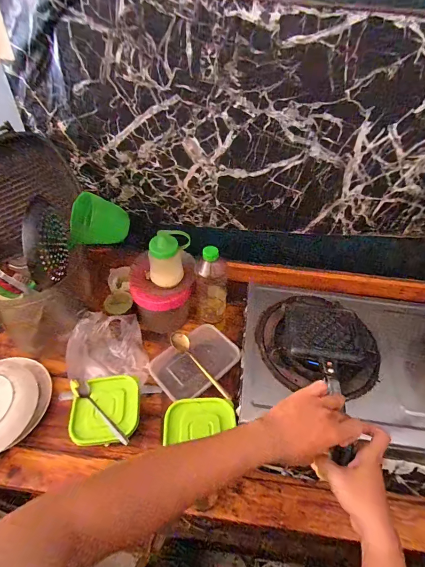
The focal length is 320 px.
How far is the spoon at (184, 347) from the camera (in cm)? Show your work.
Edges: (170, 337), (231, 399)
Actual size across the view ≈ 18.0 cm
Size in the image = √((231 − 170)² + (399 − 337)²) = 87 px
Depth = focal length × actual size / size in the image = 320 × 18.0 / 87 = 66.2 cm
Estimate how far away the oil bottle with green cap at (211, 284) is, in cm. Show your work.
Edges: (211, 245), (211, 324)
Actual size across the view ≈ 18.0 cm
Size in the image = 324 − 245 = 79 px
Depth = focal length × actual size / size in the image = 320 × 18.0 / 79 = 72.9 cm
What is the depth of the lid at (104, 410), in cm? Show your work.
Edges: (70, 409), (139, 409)
Actual size across the view ≈ 13.0 cm
Size in the image = 139 − 70 = 69 px
Depth = focal length × actual size / size in the image = 320 × 13.0 / 69 = 60.3 cm
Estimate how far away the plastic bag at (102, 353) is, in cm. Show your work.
Edges: (65, 357), (148, 358)
Actual size across the view ≈ 18.4 cm
Size in the image = √((148 − 65)² + (358 − 357)²) = 83 px
Depth = focal length × actual size / size in the image = 320 × 18.4 / 83 = 70.9 cm
